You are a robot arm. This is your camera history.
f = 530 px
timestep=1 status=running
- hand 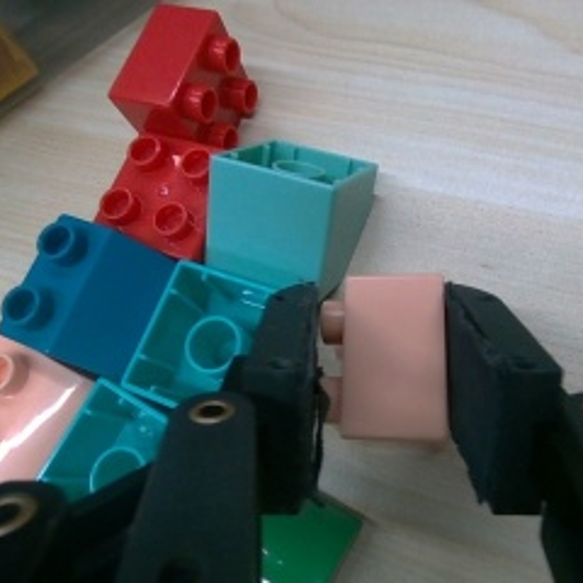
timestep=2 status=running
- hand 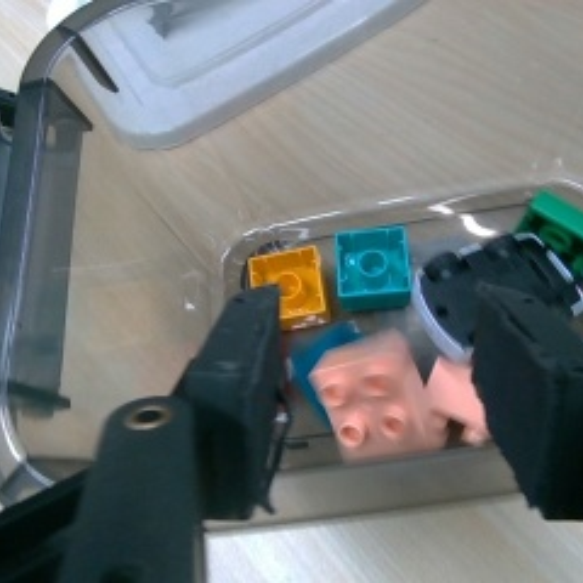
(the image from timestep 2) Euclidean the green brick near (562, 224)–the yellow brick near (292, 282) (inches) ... 5
